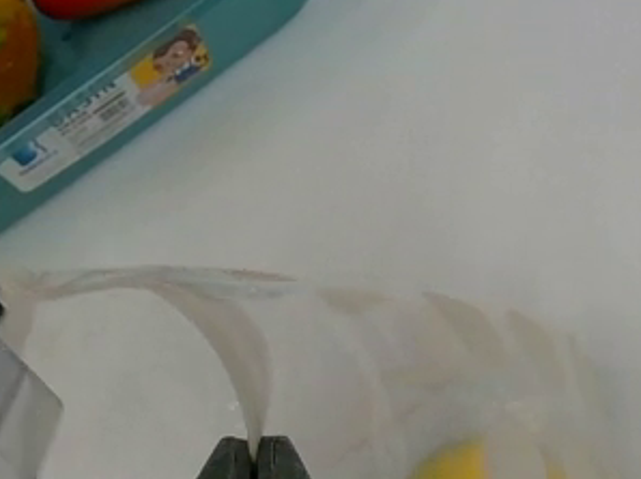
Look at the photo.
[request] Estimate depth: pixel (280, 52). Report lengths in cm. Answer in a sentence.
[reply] Along the camera's viewing axis, pixel (280, 52) is 48.5 cm out.
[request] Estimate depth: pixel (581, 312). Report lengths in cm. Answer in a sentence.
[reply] Along the camera's viewing axis, pixel (581, 312) is 38.1 cm out.
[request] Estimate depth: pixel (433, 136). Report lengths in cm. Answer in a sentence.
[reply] Along the camera's viewing axis, pixel (433, 136) is 43.8 cm out.
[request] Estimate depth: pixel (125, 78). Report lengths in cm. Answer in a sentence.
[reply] Along the camera's viewing axis, pixel (125, 78) is 42.8 cm out.
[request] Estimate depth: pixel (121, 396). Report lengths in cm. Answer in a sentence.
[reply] Along the camera's viewing axis, pixel (121, 396) is 41.0 cm out.
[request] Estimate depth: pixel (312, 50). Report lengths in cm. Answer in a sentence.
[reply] Along the camera's viewing axis, pixel (312, 50) is 48.0 cm out.
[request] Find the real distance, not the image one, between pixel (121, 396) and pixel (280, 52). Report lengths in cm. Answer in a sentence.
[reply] Pixel (121, 396) and pixel (280, 52) are 21.1 cm apart.
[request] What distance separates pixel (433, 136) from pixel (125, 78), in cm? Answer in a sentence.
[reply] Pixel (433, 136) and pixel (125, 78) are 15.7 cm apart.
